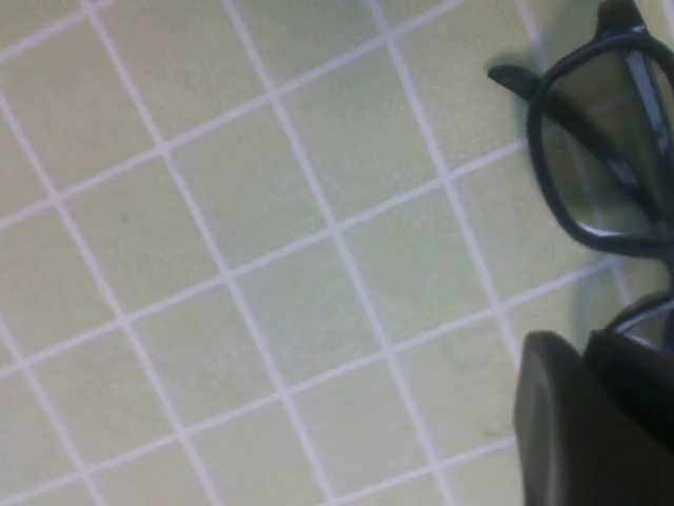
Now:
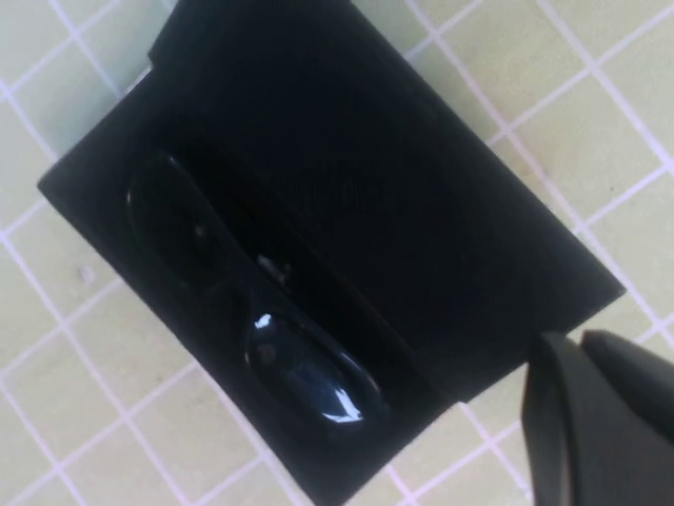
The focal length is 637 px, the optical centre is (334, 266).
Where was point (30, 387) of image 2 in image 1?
out of view
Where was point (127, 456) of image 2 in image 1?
out of view
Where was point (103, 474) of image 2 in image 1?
out of view
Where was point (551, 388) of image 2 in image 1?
on the gripper
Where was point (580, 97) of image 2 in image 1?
out of view
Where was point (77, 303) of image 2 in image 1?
out of view
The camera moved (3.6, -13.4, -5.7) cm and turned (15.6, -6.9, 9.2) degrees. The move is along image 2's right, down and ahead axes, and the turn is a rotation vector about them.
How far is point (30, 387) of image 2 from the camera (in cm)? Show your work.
In image 1: out of view, so can't triangulate
Depth ≈ 27.9 cm
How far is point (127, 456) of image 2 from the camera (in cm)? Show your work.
In image 1: out of view, so can't triangulate
Depth ≈ 27.3 cm
